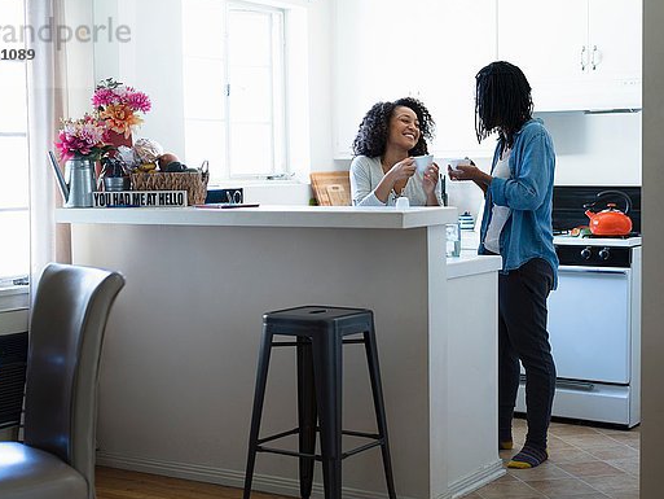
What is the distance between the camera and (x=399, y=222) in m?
3.64

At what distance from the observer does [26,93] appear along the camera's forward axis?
4.53 meters

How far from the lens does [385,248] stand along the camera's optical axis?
3917mm

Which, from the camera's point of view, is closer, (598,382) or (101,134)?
(101,134)

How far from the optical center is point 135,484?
4387 mm

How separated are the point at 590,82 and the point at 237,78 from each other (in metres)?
1.83

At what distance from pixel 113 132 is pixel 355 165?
1017 millimetres

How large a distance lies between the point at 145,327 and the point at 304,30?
7.58 ft

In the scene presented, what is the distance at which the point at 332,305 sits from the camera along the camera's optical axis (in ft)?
13.3

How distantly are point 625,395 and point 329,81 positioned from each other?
243cm

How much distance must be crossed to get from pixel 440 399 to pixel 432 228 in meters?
0.60

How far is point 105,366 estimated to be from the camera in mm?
4661

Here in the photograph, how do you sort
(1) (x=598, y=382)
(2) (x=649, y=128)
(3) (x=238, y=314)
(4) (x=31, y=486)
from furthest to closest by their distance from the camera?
1. (1) (x=598, y=382)
2. (3) (x=238, y=314)
3. (2) (x=649, y=128)
4. (4) (x=31, y=486)

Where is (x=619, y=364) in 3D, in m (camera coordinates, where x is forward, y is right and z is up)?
(5.17, 1.31, -0.52)

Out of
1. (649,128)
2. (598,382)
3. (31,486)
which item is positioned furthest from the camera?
(598,382)

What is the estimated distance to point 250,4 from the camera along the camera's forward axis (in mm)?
5997

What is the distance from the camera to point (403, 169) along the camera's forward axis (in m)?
4.51

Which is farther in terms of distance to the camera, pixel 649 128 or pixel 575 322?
pixel 575 322

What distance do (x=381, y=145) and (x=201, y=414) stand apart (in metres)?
1.36

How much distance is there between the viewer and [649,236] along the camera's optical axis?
11.3 ft

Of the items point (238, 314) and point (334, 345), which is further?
point (238, 314)

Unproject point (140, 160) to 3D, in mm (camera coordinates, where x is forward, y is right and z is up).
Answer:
(4459, -752, 351)

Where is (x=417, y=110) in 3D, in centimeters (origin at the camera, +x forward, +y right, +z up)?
(498, 37, 61)
